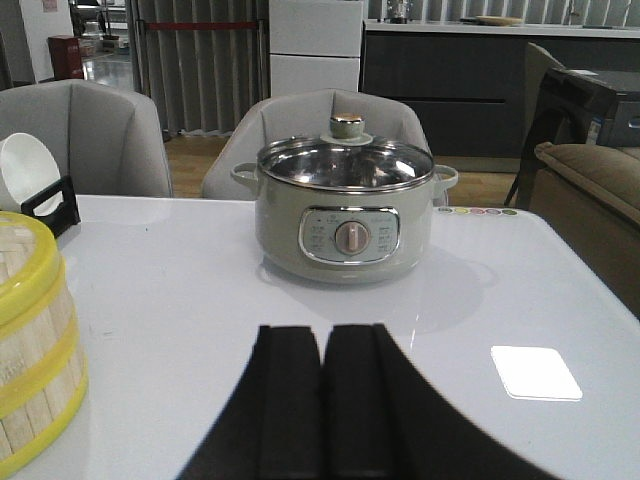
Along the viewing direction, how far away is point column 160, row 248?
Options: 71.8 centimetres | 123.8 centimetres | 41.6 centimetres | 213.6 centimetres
71.8 centimetres
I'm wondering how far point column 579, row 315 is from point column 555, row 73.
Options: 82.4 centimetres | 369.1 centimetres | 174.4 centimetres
174.4 centimetres
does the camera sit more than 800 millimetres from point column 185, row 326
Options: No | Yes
No
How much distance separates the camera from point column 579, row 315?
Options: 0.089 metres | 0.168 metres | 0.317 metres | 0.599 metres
0.599 metres
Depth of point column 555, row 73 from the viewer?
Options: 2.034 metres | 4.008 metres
2.034 metres
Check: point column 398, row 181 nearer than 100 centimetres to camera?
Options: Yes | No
Yes
